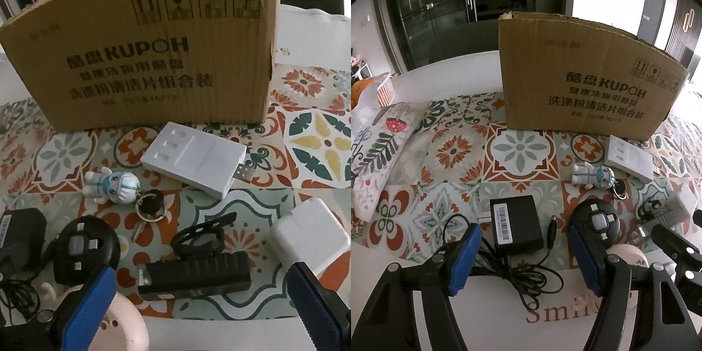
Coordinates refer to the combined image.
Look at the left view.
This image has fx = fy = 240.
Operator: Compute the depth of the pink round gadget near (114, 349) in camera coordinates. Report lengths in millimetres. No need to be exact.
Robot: 114 mm
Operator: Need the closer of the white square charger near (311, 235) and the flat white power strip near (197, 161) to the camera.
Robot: the white square charger
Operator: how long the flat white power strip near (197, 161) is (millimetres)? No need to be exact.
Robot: 87 mm
